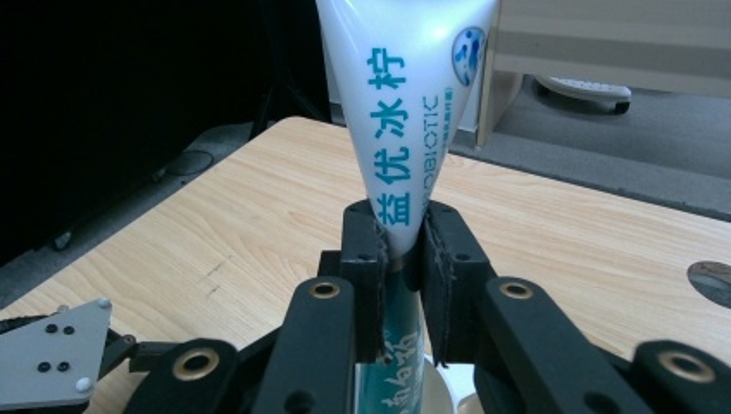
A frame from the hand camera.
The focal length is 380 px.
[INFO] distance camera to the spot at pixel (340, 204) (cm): 42.5
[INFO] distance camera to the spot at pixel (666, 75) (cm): 109.6
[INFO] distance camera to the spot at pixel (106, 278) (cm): 37.4
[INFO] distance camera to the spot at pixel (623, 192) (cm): 126.8
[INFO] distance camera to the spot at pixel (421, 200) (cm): 8.5
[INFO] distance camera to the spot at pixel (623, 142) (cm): 148.4
